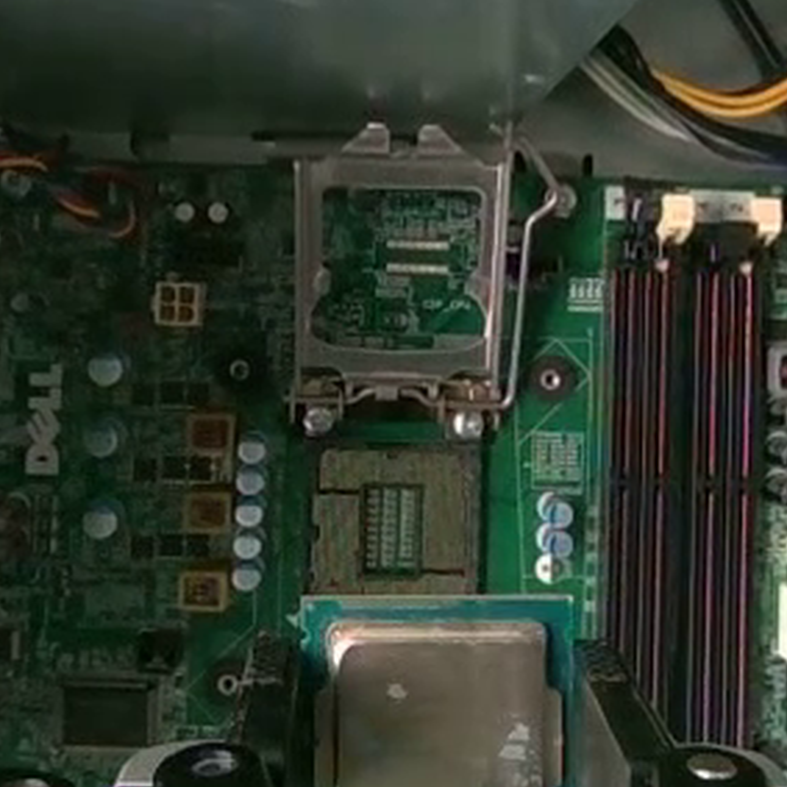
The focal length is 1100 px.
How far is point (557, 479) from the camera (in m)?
0.265
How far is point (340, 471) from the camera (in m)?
0.261
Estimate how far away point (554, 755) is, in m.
0.148
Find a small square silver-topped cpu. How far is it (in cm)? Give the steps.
Pixel: (440, 716)
Edge pixels: (323, 739), (557, 739)
Size in the image = 557 - 323 = 234 px
Actual size ≈ 3.2 cm
Depth = focal length * actual size / size in the image = 1100 * 3.2 / 234 = 15.0 cm
